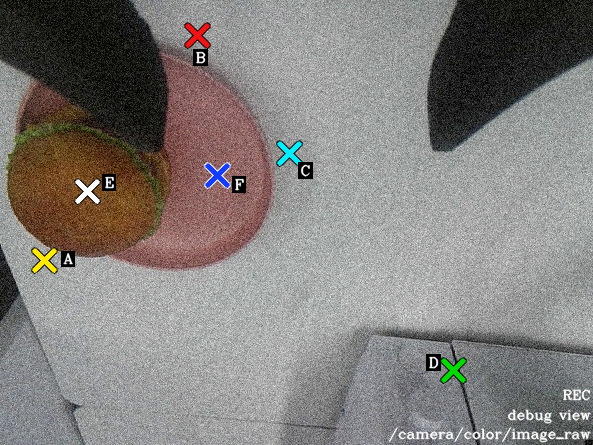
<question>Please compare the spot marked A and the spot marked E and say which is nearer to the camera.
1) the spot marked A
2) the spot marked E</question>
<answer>2</answer>
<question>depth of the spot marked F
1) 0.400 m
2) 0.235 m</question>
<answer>1</answer>
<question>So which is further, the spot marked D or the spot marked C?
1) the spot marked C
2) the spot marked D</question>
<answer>2</answer>
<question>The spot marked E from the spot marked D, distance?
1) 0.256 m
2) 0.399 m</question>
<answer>2</answer>
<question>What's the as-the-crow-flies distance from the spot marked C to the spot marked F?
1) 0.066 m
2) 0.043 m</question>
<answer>1</answer>
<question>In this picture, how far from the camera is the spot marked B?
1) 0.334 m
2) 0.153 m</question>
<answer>1</answer>
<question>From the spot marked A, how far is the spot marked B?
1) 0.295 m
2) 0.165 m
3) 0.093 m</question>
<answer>1</answer>
